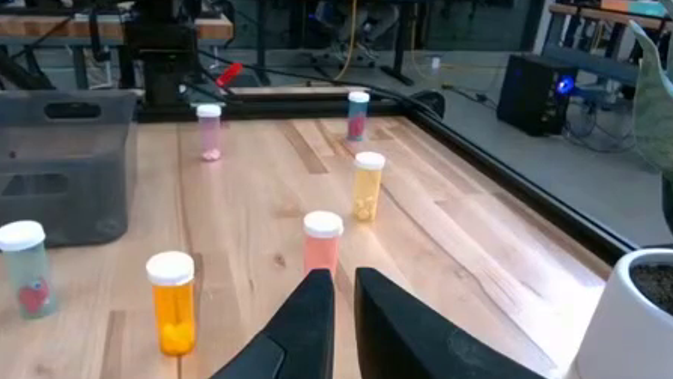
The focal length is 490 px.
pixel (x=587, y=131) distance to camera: 363.8 cm
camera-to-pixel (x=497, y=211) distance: 51.1 cm
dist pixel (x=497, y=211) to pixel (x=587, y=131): 355.7 cm
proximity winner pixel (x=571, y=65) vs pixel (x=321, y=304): Pixel (x=321, y=304)
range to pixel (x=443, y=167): 60.9 cm
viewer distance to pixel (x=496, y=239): 45.5 cm
